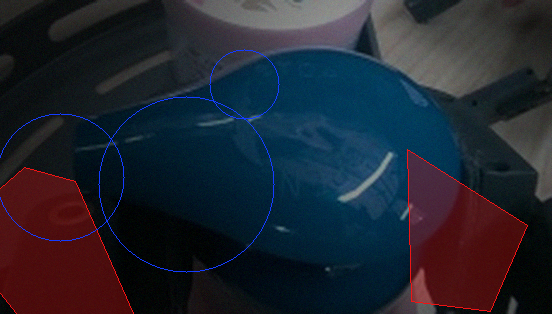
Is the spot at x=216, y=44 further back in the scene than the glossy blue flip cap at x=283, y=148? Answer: yes
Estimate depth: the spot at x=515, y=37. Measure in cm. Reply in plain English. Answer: About 30.3 cm.
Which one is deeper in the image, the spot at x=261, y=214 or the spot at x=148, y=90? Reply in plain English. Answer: The more distant is the spot at x=148, y=90.
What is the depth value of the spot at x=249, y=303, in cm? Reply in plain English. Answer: The spot at x=249, y=303 sits about 7.7 cm away.
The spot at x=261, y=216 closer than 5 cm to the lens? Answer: no
